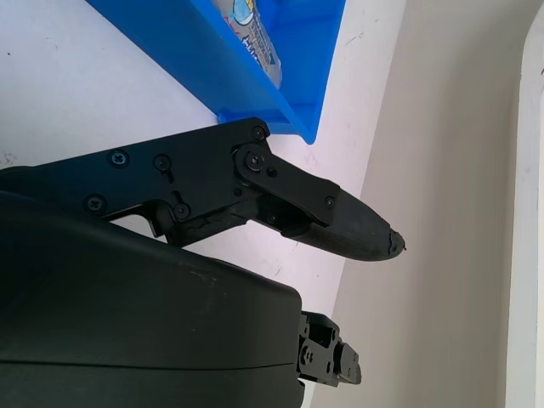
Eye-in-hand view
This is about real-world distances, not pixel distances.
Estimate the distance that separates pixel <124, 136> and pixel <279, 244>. About 21.4 cm.
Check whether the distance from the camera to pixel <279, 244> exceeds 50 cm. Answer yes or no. no
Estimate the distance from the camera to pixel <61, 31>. Roughly 17.4 cm from the viewpoint.
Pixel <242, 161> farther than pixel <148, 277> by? Estimated 2.4 cm.
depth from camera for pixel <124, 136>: It's roughly 20.6 cm from the lens.
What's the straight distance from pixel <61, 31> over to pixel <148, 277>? Around 18.0 cm.
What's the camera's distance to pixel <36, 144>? I'd estimate 16.5 cm.
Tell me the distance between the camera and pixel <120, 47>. Maybe 20.2 cm.
